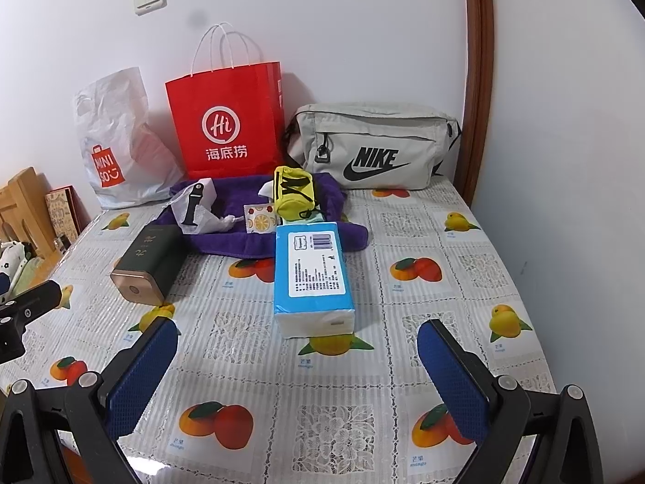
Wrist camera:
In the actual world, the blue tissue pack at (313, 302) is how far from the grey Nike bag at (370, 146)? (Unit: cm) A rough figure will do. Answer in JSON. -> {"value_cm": 38}
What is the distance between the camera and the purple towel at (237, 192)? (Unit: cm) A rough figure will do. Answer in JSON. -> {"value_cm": 61}
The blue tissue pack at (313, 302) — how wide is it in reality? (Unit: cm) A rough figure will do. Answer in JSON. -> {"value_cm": 9}
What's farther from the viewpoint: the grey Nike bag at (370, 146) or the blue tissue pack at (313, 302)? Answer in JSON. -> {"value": "grey Nike bag"}
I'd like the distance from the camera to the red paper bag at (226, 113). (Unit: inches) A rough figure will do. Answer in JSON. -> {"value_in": 21}
